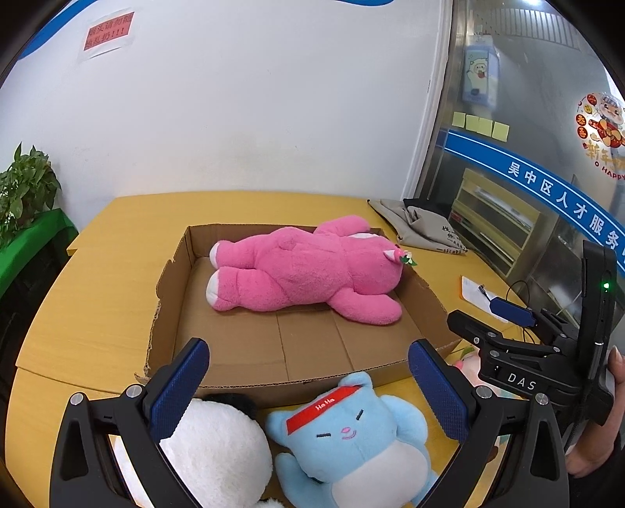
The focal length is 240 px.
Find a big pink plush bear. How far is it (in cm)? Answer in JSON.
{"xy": [305, 270], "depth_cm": 38.0}
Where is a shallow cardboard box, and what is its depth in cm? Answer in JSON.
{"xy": [242, 348], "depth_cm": 34.0}
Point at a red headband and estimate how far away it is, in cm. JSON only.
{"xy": [323, 409], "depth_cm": 21.8}
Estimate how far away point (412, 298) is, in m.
0.455
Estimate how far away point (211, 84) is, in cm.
59.7
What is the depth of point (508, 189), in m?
0.643
